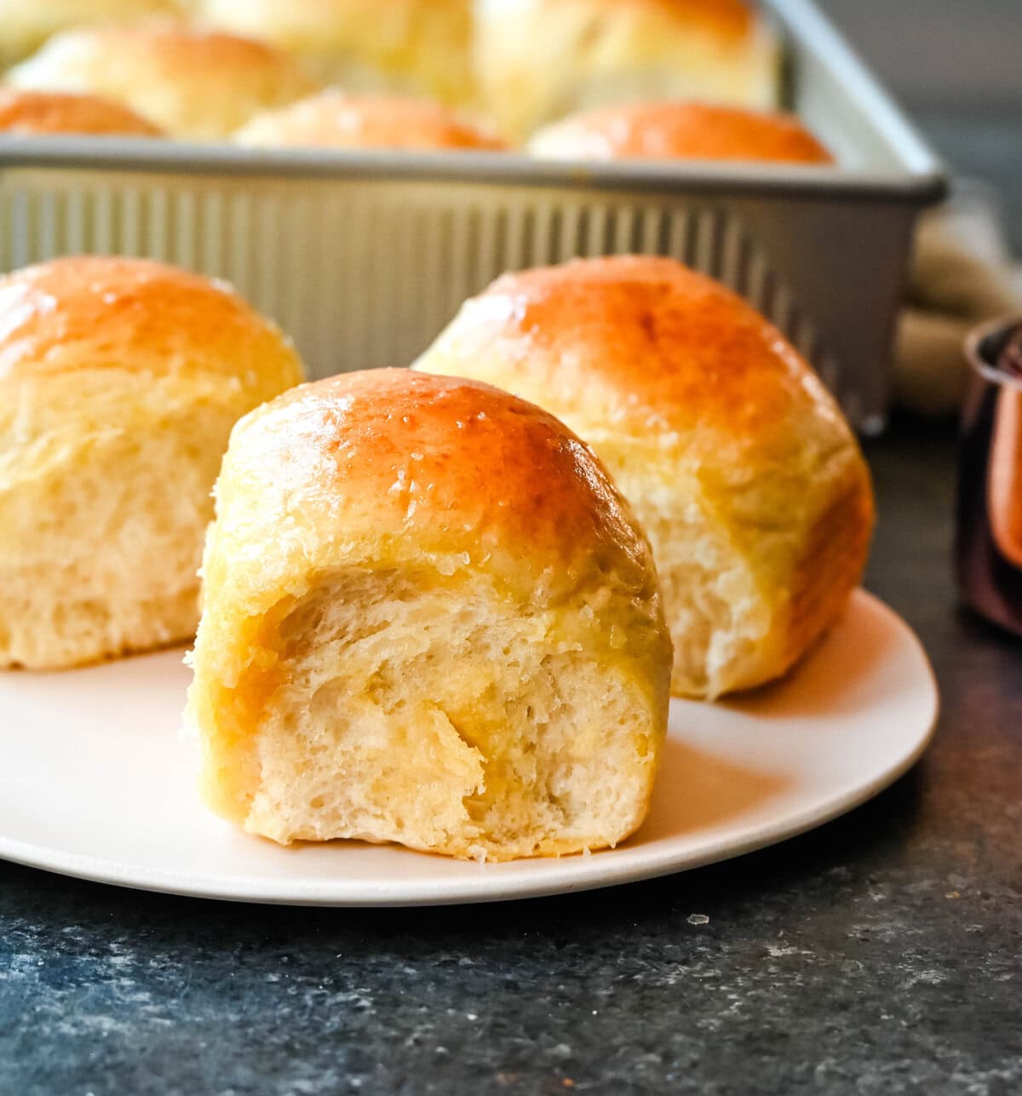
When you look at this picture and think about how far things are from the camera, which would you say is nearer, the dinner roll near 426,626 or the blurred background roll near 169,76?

the dinner roll

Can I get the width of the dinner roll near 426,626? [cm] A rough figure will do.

~7cm

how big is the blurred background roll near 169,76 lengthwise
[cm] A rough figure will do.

~7cm

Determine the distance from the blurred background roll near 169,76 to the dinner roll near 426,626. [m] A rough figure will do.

~0.24m

